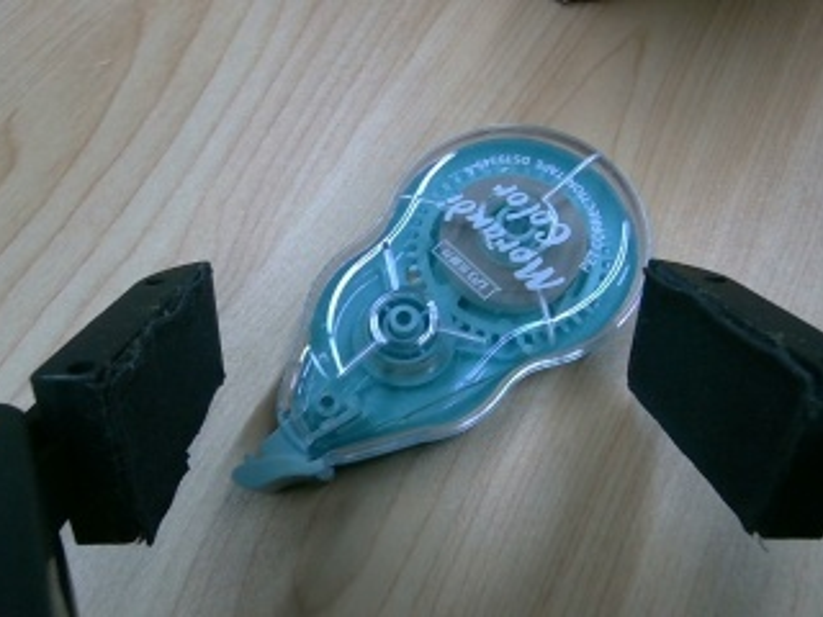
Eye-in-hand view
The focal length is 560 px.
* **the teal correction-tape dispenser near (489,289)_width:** 1.6in
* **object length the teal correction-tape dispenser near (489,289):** 3.2in
